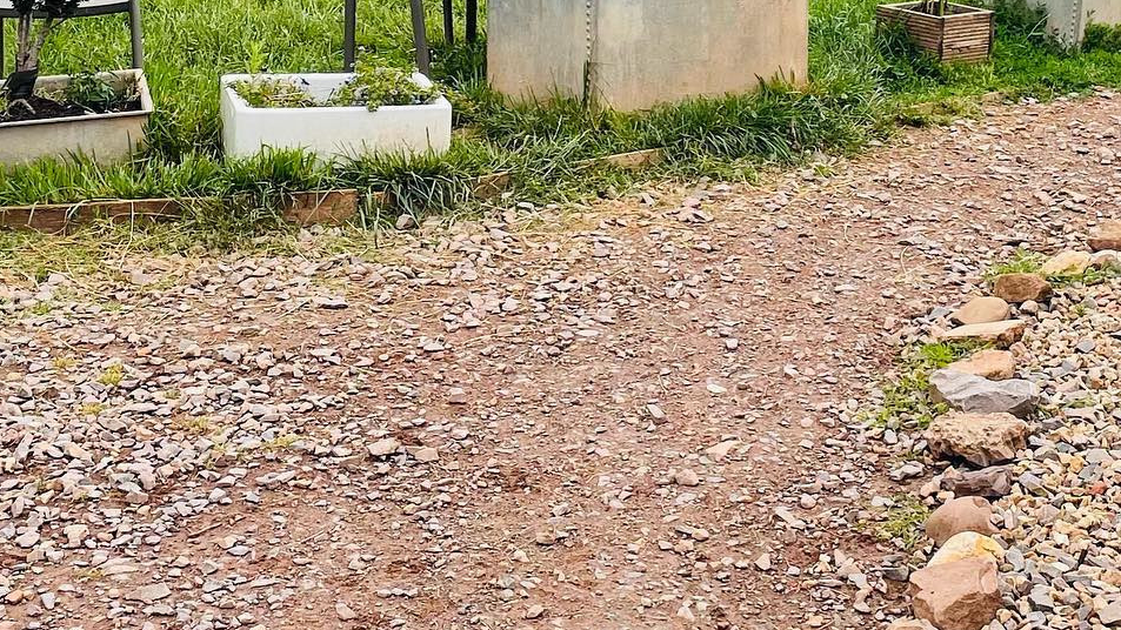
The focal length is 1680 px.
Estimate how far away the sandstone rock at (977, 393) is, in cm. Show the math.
Edge pixels: (928, 387), (1039, 399)
Physical size ≈ 28.1 cm
Apparent size = √((1039 - 928)² + (399 - 387)²) = 112 px
Distance = focal length × physical size / apparent size = 1680 × 28.1 / 112 = 421.5 cm
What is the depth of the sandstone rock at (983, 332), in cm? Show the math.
Edge pixels: (942, 336), (1025, 330)
Physical size ≈ 23.2 cm
Apparent size = √((1025 - 942)² + (336 - 330)²) = 83 px
Distance = focal length × physical size / apparent size = 1680 × 23.2 / 83 = 469.6 cm
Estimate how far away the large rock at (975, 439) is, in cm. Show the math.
Edge pixels: (925, 437), (1025, 439)
Physical size ≈ 23.7 cm
Apparent size = √((1025 - 925)² + (439 - 437)²) = 100 px
Distance = focal length × physical size / apparent size = 1680 × 23.7 / 100 = 398.2 cm
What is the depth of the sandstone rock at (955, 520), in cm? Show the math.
Edge pixels: (924, 526), (991, 513)
Physical size ≈ 15.0 cm
Apparent size = √((991 - 924)² + (526 - 513)²) = 68 px
Distance = focal length × physical size / apparent size = 1680 × 15.0 / 68 = 370.6 cm
